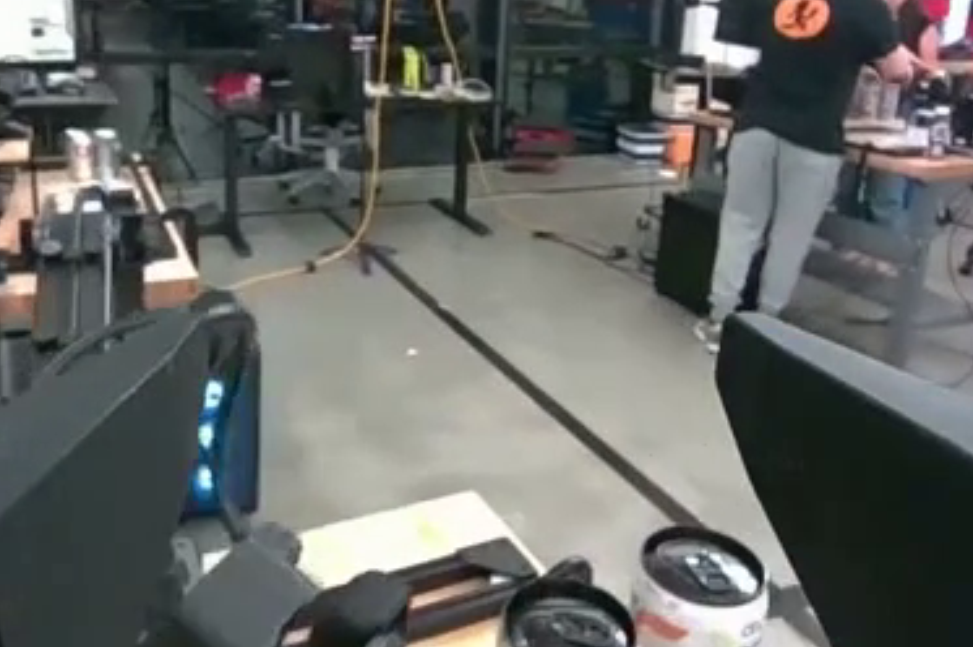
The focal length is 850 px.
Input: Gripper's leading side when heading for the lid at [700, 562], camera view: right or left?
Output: right
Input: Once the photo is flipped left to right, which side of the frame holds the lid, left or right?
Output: left
